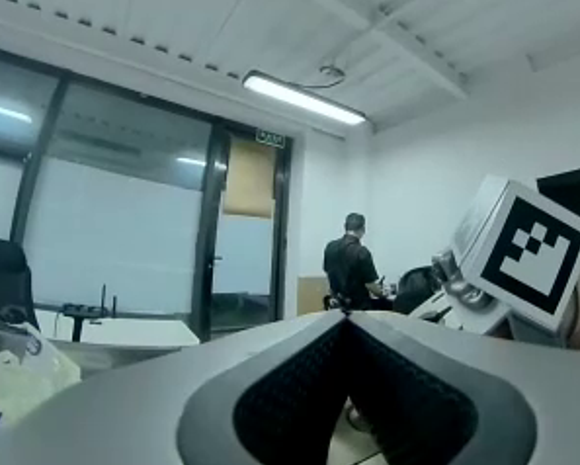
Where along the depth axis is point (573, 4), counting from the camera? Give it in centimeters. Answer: 113.6
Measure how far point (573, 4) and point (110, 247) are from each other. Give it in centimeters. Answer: 458.8
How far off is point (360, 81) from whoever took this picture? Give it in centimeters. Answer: 281.4
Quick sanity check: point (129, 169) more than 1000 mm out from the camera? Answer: yes
